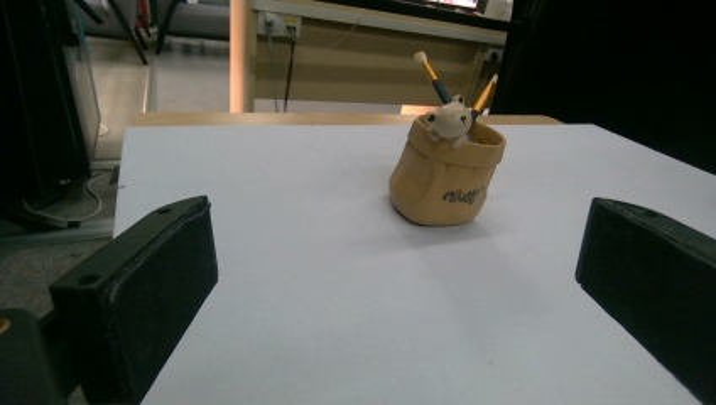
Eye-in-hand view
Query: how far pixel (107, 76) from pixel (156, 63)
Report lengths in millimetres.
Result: 547 millimetres
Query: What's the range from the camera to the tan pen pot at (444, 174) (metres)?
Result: 0.280 metres
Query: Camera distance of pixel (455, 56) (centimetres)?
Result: 180.9 centimetres
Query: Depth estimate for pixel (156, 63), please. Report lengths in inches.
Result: 116.8 inches
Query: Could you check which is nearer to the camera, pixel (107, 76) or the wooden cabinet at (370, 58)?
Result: the wooden cabinet at (370, 58)
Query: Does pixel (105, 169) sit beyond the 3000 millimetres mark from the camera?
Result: nope
